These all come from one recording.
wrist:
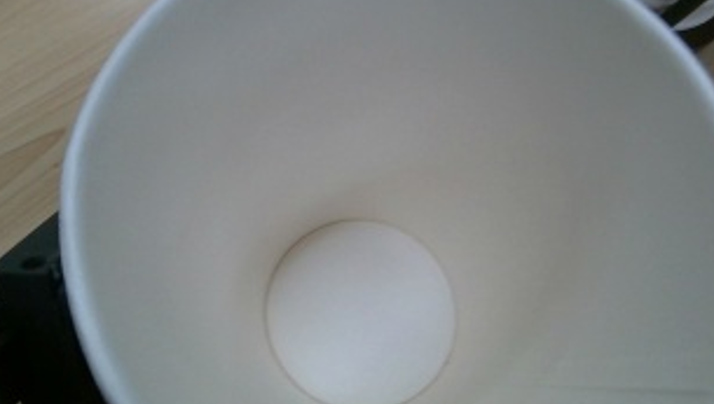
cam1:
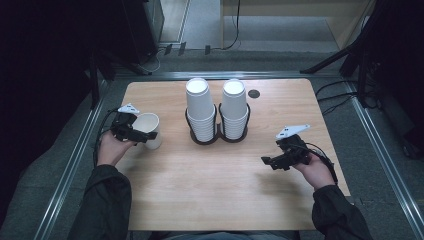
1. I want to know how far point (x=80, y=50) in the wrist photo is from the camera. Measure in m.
0.187 metres
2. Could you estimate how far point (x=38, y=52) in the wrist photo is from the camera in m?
0.184 metres
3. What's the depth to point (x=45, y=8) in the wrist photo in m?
0.191 metres
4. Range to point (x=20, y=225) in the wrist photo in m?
0.163 metres
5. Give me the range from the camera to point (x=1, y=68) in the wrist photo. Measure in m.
0.181 metres
